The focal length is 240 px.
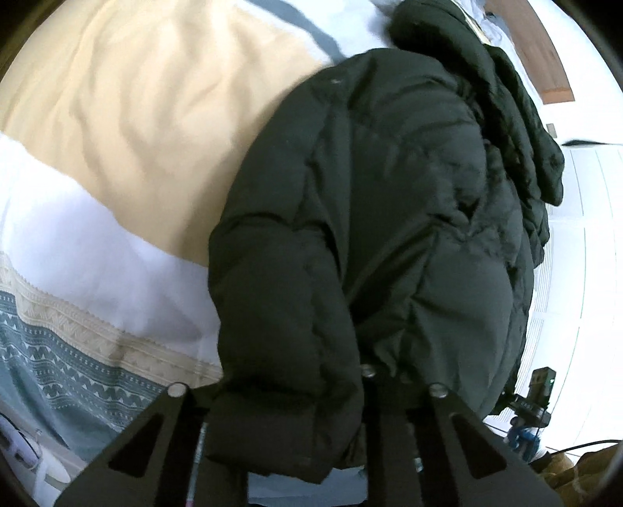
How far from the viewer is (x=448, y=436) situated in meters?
0.04

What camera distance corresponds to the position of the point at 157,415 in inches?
2.10

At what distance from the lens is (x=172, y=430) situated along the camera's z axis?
0.159ft
